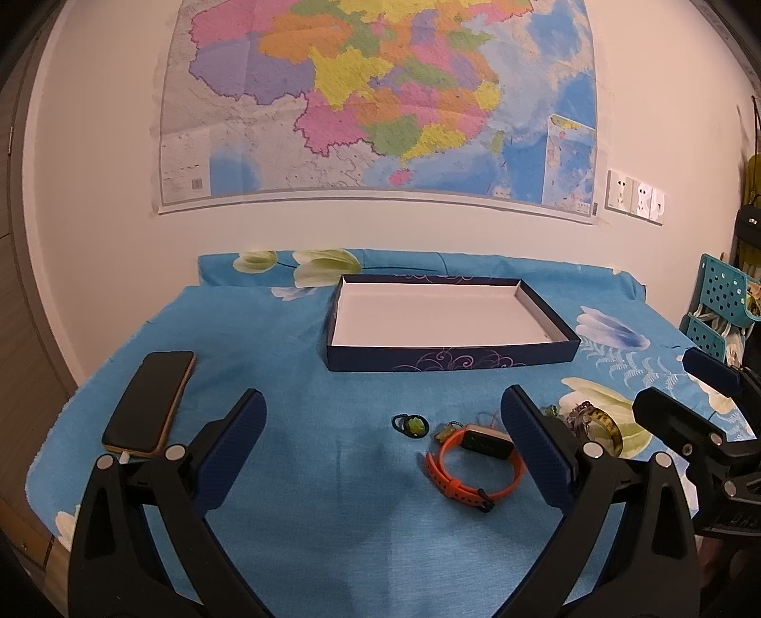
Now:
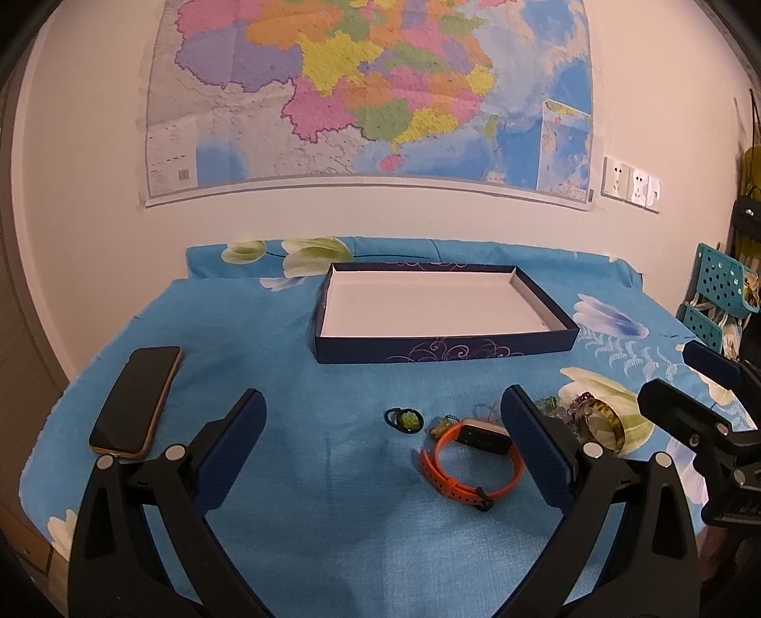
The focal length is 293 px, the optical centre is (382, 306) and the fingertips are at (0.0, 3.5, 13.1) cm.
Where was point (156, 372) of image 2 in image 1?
[170, 375]
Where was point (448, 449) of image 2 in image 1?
[452, 453]
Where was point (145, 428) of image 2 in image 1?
[159, 429]
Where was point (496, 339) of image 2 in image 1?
[500, 349]
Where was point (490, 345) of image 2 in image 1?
[493, 356]
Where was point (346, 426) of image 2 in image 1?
[356, 430]
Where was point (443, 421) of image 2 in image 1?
[447, 427]
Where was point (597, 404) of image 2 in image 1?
[596, 413]
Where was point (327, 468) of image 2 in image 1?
[338, 469]
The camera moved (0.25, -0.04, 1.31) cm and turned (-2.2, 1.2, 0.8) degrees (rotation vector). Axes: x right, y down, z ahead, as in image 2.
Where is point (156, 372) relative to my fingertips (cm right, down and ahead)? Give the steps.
Match in image 1: (170, 375)
Lens distortion: too large to triangulate
Depth by eye ≈ 22.8 cm
Right of the camera ≈ -23.1 cm
Down from the camera ≈ 6.7 cm
Offset = (right, down, depth) − fingertips = (-23.1, 6.7, 22.8) − (0.0, 3.5, 13.1) = (-23.1, 3.2, 9.7) cm
Would the fingertips close on that exact spot? no
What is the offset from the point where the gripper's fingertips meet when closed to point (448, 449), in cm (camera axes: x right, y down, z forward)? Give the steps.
Match in image 1: (452, 453)
Lens distortion: too large to triangulate
Depth by eye ≈ 19.6 cm
Right of the camera ≈ 4.9 cm
Down from the camera ≈ 10.6 cm
Offset = (right, down, depth) − fingertips = (4.9, 10.6, 19.6) − (0.0, 3.5, 13.1) = (4.9, 7.1, 6.5) cm
Would the fingertips close on that exact spot? no
